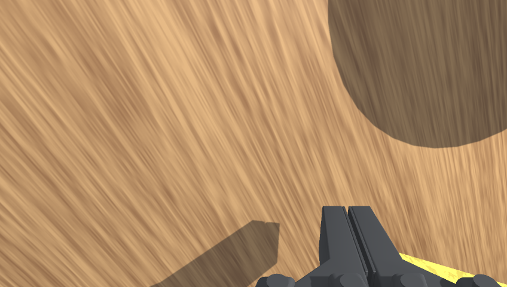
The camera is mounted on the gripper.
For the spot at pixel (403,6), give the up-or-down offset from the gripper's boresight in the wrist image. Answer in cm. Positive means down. -5.8
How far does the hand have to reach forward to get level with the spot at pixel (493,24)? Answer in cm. 3.3
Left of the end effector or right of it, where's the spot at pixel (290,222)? left
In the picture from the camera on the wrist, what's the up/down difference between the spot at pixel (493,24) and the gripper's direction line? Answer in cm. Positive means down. -5.2
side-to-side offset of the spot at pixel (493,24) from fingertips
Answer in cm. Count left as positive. -4.8
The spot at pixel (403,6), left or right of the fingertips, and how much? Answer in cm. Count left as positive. -1.6
